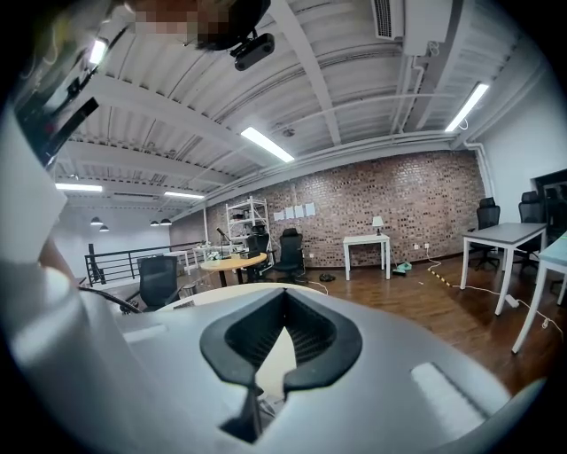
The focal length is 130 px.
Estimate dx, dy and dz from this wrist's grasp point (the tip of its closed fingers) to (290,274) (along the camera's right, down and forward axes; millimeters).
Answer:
(74, 910, 2366)

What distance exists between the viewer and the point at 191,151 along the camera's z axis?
2304 mm

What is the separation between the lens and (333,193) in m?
2.859

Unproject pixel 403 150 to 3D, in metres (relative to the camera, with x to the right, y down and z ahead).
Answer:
(2.418, -1.521, 2.060)

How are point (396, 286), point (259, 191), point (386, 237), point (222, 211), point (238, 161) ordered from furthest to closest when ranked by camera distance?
1. point (222, 211)
2. point (259, 191)
3. point (238, 161)
4. point (386, 237)
5. point (396, 286)

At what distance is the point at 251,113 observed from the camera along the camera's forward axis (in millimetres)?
1728

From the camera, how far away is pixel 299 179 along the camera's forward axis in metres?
3.226

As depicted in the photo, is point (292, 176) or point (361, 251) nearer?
point (361, 251)

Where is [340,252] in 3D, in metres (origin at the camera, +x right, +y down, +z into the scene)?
(1.189, 0.627, 2.821)

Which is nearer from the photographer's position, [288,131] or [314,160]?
[288,131]

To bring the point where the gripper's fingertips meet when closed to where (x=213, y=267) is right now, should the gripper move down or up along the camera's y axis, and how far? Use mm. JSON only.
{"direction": "down", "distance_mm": 493}

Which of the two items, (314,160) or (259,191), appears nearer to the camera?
(314,160)

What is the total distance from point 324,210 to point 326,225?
341 mm

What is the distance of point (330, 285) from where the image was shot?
2.219 m

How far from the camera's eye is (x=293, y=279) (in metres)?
2.447

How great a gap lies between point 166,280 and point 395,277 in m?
3.274

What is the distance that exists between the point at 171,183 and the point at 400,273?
6.403 m

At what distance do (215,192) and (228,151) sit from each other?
1.746 meters

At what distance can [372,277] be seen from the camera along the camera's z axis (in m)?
2.153

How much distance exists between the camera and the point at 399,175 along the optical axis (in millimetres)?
2207

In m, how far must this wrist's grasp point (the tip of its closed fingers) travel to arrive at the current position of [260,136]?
1.911

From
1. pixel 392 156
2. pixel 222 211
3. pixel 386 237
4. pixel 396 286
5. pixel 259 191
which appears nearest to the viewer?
pixel 396 286

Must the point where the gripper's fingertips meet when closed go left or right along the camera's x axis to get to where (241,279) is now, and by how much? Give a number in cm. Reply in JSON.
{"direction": "left", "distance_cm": 74.5}

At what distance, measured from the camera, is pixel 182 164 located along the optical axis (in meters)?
2.540

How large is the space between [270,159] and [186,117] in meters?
2.096

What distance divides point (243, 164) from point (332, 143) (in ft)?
7.638

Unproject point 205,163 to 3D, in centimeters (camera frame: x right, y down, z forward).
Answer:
(-203.3, -151.8, 294.5)
